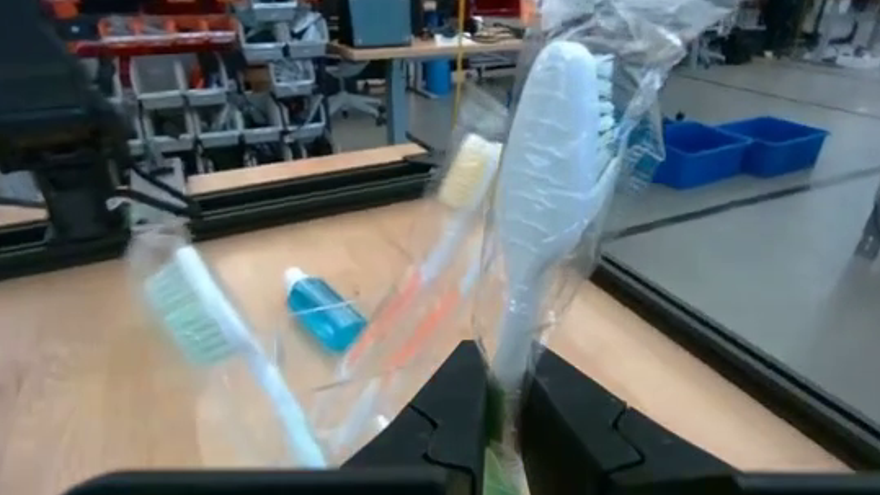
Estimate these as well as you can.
Question: Sideways adjustment for the wrapped white toothbrush @ 549,169 (cm)?
Answer: 0.6 centimetres right

Question: Depth estimate for the wrapped white toothbrush @ 549,169, please.
(A) 16.0 centimetres
(B) 4.6 centimetres
(C) 8.6 centimetres
(D) 2.5 centimetres
Answer: C

